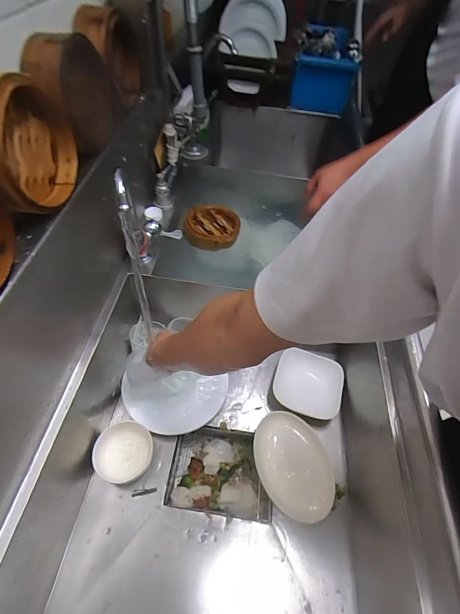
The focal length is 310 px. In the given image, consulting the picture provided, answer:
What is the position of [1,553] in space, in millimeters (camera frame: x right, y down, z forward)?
(-287, 310, 396)

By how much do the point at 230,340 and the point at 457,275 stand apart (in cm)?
22.3

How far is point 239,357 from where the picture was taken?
0.349 meters

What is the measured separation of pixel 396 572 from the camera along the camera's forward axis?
20.44 inches

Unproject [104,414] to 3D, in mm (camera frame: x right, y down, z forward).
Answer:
(-273, 235, 687)

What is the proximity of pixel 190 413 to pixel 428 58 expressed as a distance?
1.000 m

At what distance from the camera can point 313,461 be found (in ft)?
2.080

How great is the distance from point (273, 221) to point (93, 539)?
81.7 centimetres

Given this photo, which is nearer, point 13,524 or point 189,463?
point 13,524

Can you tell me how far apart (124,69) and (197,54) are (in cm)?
16.2

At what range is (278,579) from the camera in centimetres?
54.1

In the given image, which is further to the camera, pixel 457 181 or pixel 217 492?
pixel 217 492

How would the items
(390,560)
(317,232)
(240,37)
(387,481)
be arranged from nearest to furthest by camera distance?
(317,232), (390,560), (387,481), (240,37)

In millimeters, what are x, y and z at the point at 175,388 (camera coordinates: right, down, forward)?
(-123, 182, 705)

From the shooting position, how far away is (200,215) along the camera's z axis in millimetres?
854

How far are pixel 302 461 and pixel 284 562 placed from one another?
0.550 ft

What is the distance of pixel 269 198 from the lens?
0.968 m

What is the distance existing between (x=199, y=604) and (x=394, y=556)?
336 mm

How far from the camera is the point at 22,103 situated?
0.371 metres

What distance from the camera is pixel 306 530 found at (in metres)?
0.583

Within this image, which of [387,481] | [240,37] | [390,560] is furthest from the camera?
[240,37]

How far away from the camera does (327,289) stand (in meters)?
0.225
